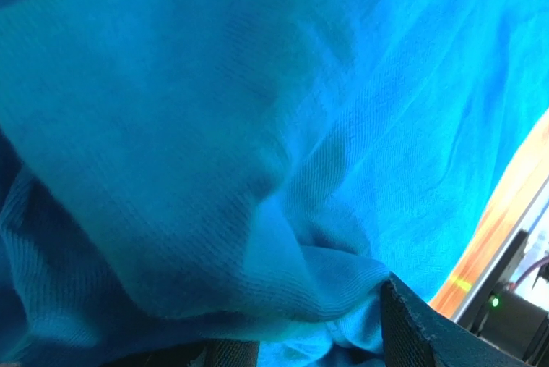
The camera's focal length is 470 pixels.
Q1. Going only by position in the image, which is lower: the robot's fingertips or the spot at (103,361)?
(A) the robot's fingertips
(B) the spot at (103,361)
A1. (B) the spot at (103,361)

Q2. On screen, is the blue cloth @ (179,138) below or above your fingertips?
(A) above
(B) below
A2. (A) above

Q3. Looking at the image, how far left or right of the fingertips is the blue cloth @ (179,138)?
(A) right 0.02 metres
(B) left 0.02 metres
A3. (B) left 0.02 metres

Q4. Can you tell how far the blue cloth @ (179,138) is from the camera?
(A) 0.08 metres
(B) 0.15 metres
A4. (A) 0.08 metres

